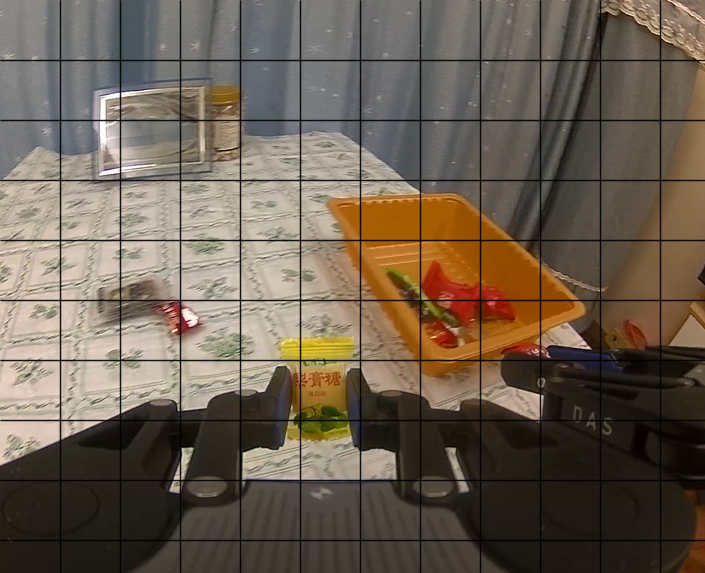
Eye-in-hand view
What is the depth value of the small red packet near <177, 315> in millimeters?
348 millimetres.
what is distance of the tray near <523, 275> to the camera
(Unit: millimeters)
438 millimetres.
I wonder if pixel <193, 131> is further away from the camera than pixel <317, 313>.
Yes.
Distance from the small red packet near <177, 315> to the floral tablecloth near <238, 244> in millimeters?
155 millimetres.
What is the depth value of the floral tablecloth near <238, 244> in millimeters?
477 millimetres.
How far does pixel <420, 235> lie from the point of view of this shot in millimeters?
540 millimetres.
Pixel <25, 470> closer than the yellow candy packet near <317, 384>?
Yes.
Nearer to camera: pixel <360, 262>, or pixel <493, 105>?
Pixel <360, 262>.
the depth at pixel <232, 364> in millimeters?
332 millimetres.
